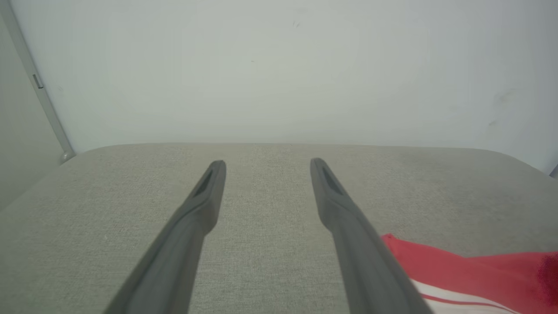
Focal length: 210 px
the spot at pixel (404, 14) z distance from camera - 54.0 centimetres
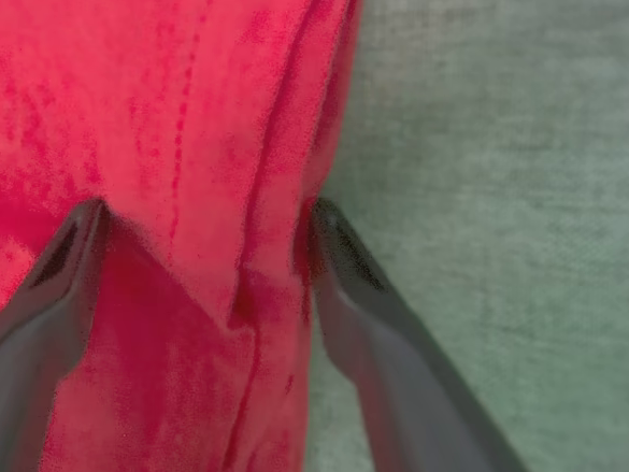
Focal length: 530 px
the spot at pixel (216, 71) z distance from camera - 7.8 centimetres
